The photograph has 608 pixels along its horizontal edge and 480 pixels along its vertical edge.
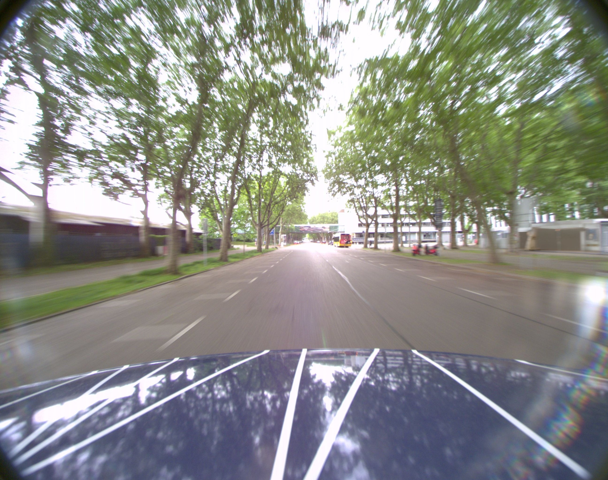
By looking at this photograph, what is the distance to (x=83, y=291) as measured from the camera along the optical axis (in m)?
8.06

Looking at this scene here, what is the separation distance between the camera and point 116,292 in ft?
27.8

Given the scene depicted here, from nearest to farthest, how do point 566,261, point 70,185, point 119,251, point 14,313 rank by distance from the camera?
point 14,313 < point 566,261 < point 119,251 < point 70,185

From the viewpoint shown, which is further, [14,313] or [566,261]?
[566,261]

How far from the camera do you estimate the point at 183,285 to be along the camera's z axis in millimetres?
9748

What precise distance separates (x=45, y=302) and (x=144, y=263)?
1094 centimetres

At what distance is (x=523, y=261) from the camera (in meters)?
14.7

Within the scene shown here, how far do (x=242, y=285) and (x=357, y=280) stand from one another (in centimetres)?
469

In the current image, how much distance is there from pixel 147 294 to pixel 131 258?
1410cm

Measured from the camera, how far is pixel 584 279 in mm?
8825

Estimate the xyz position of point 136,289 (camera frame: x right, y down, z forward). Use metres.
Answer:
(-7.03, 1.98, 8.92)

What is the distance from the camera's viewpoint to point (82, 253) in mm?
14751

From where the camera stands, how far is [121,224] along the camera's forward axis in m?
23.2

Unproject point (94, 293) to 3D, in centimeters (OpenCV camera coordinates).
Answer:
(-802, 193, 811)

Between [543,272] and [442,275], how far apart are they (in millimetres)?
5158

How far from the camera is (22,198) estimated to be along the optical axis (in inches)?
458

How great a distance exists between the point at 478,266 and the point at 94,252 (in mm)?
25932

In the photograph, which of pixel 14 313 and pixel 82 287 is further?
pixel 82 287

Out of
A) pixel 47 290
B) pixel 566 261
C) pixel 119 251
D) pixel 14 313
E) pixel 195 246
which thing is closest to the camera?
pixel 14 313

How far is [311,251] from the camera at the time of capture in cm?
3115

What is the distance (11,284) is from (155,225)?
2338cm

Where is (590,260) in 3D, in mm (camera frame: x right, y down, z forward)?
(18096, 1144, 13522)

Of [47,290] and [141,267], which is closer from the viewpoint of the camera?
[47,290]
